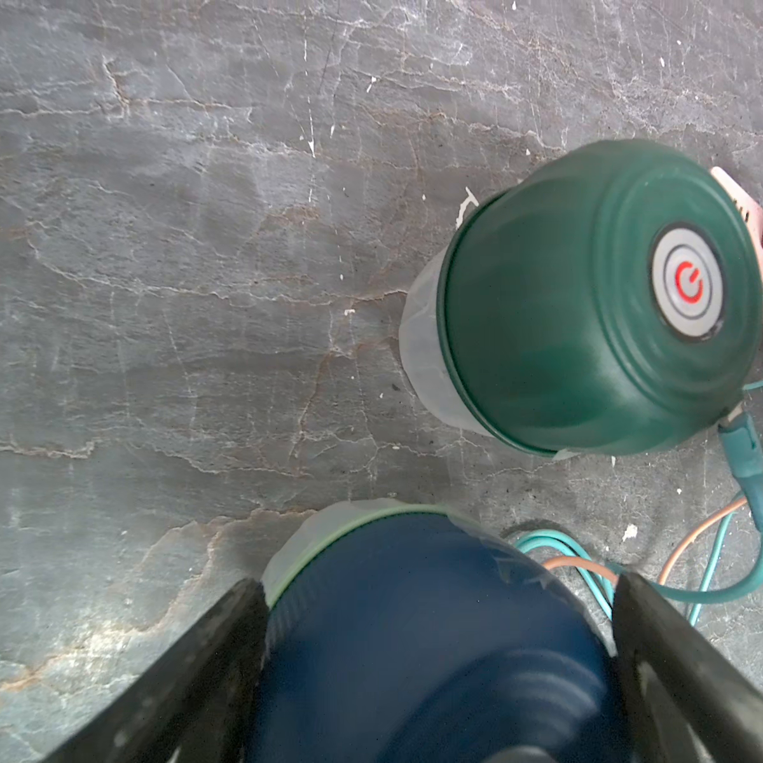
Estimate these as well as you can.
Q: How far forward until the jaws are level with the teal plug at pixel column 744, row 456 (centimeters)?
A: about 2.9cm
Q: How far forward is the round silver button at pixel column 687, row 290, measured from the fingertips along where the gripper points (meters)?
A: about 0.039m
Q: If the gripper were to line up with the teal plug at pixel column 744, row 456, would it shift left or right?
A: right
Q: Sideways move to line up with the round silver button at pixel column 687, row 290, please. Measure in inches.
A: right: 2.4in
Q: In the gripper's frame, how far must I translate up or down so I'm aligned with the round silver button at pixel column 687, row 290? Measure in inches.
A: up: 2.2in
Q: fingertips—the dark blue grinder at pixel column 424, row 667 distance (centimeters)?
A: about 3.0cm
